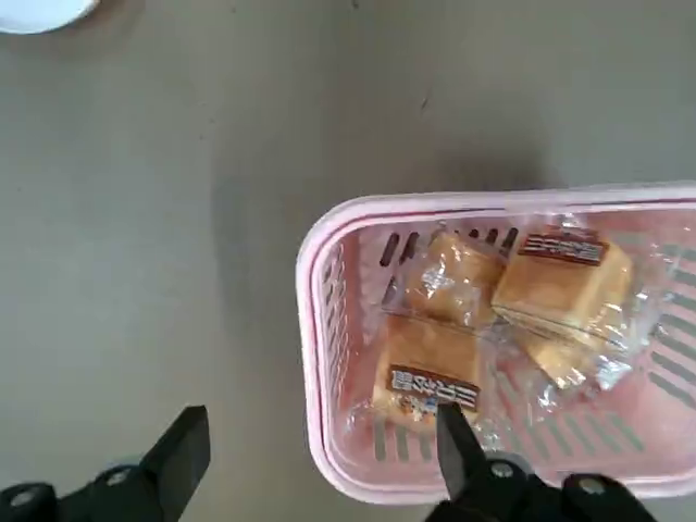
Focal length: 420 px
1. How far laterally do the gripper fingers have to travel to be aligned with the pink basket at (634,437)? Round it. Don't use digits.
right twenty-one centimetres
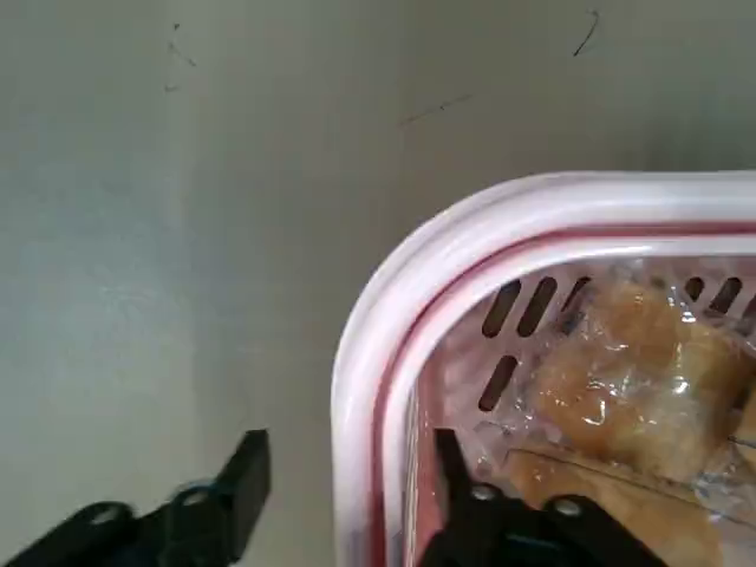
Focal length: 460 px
2. How far laterally do the gripper fingers have to travel to be aligned with the basket at (442,324)? Round it. Don't use digits.
right two centimetres
